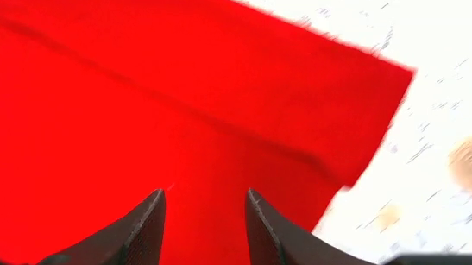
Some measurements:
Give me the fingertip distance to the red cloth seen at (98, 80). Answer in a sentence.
From the fingertips, the distance to the red cloth comes to 17.7 cm.
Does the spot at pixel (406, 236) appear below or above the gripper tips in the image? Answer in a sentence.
In the image, the spot at pixel (406, 236) is below the gripper tips.
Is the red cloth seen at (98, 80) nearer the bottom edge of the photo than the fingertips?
No.
